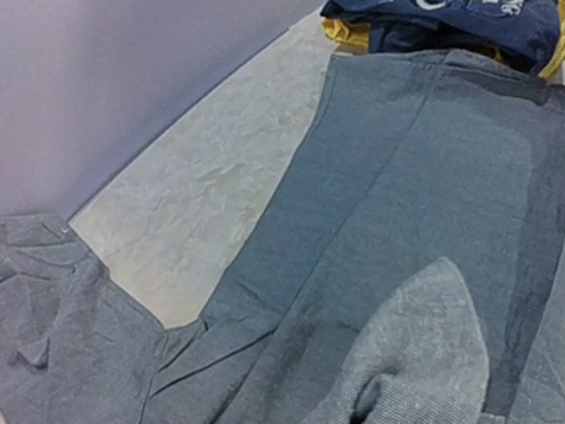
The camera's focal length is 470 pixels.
[INFO] depth at point [501, 206]: 35.3 cm
[INFO] distance from point [328, 88] to point [208, 230]: 21.4 cm
[INFO] viewer distance to point [189, 348]: 35.0 cm
